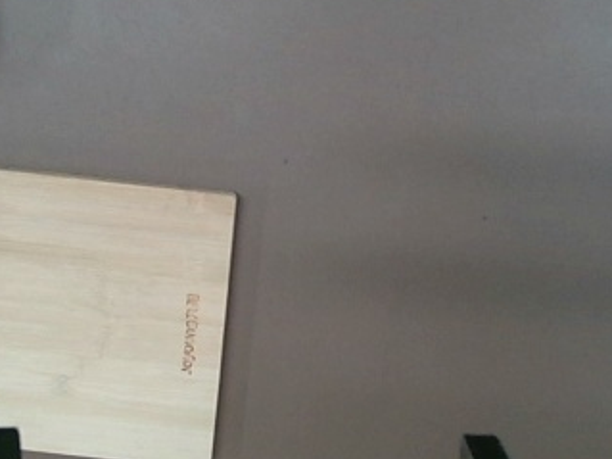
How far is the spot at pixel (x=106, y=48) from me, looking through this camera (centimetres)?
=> 56.9 centimetres
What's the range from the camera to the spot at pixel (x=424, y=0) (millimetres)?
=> 567 millimetres
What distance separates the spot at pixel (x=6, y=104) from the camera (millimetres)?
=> 577 millimetres
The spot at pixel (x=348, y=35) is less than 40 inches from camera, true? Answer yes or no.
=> yes
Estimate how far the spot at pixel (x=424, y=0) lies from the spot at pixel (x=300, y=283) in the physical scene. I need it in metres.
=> 0.245 metres
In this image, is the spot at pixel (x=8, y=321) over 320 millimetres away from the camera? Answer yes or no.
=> yes
